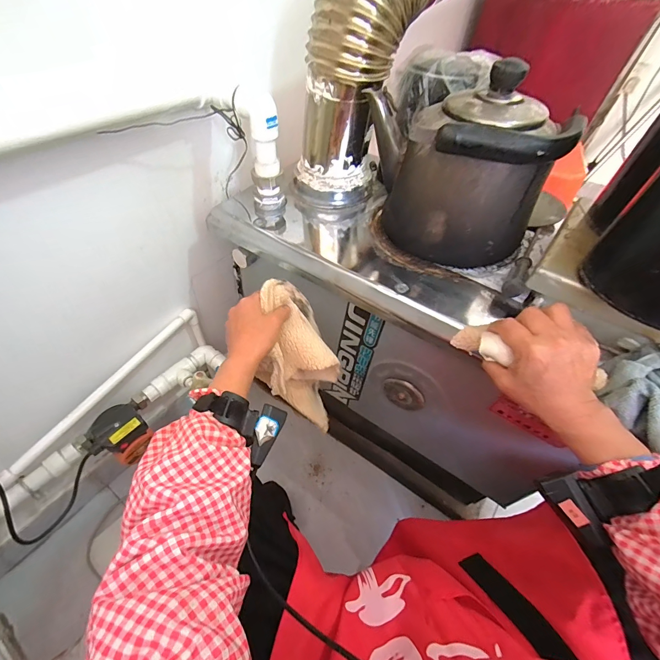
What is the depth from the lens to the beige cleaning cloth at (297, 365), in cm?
51.6
